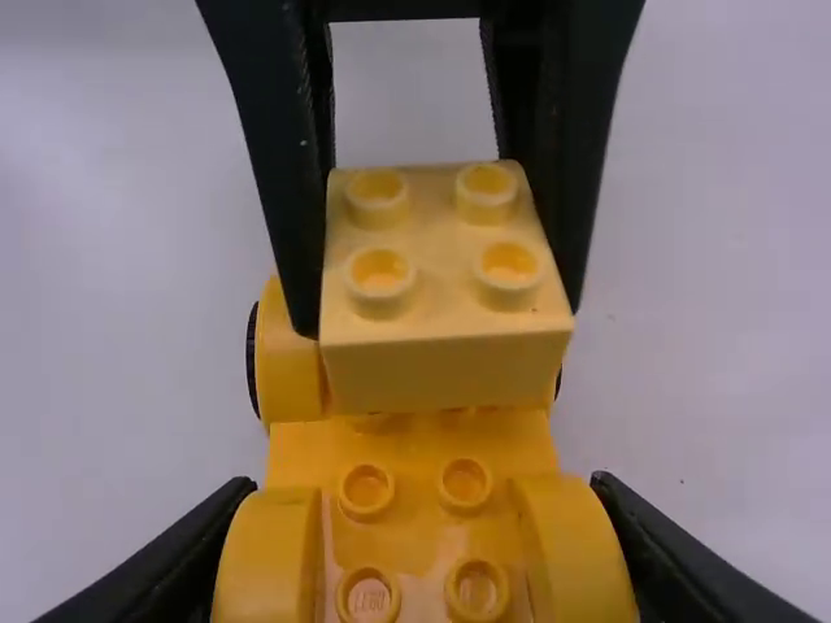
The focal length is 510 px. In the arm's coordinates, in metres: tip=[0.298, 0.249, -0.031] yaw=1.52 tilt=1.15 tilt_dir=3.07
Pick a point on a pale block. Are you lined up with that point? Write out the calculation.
Pale block: at (442, 357)
Spot straight below the gripper: (420, 504)
Gap right in the picture ≈ 0.002 m
Gap up in the picture ≈ 0.007 m
Picture right, in the arm's axes = (cos(yaw), sin(yaw)) = (cos(1.52), sin(1.52)) = (0.051, 0.999)
Picture up, in the arm's axes = (-sin(yaw), cos(yaw)) = (-0.999, 0.051)
Move = gap right · picture right + gap up · picture up = 0.002 · (0.051, 0.999) + 0.007 · (-0.999, 0.051) = (-0.007, 0.002) m
Target = tip + move = (0.298, 0.249) + (-0.007, 0.002) = (0.291, 0.251) m
Distance to move = √((-0.007)² + 0.002²) = 0.007 m
Lined up (within 0.02 m)? 0.007 < 0.02, so yes
